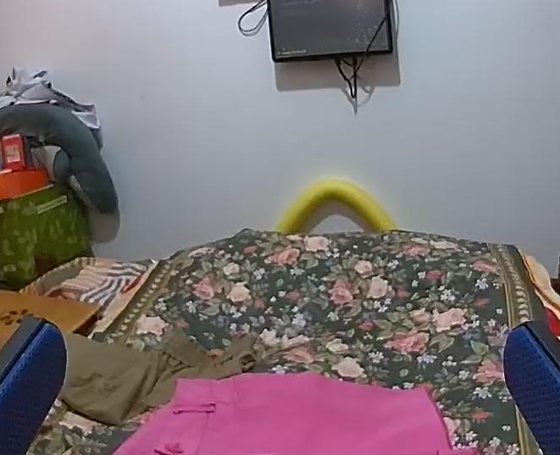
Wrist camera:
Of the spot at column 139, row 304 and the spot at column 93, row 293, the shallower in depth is the spot at column 139, row 304.
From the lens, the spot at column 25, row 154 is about 1.75 m away.
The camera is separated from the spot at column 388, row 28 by 1.54 m.
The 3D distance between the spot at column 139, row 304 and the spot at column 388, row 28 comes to 1.13 m.
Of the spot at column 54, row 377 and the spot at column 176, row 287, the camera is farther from the spot at column 176, row 287.
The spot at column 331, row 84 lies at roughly 1.71 m from the camera.
